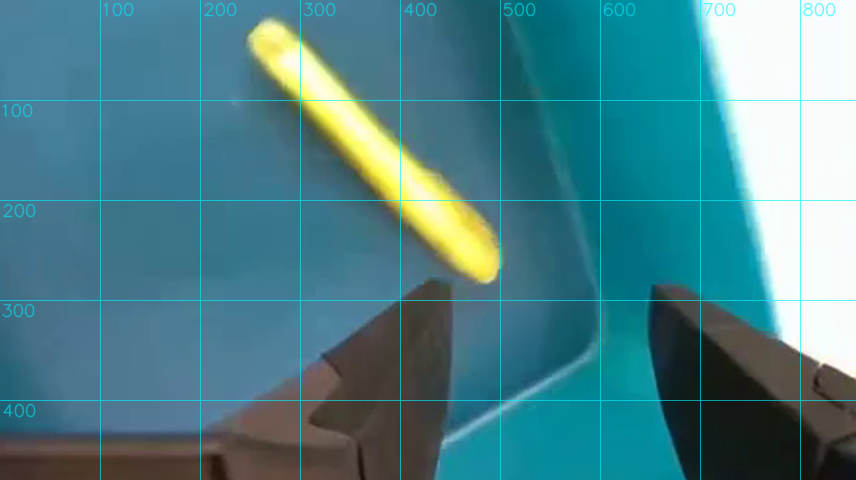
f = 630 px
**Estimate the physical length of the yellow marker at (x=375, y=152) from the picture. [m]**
0.089

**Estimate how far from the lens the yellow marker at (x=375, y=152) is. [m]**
0.155

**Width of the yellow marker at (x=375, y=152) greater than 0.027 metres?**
no

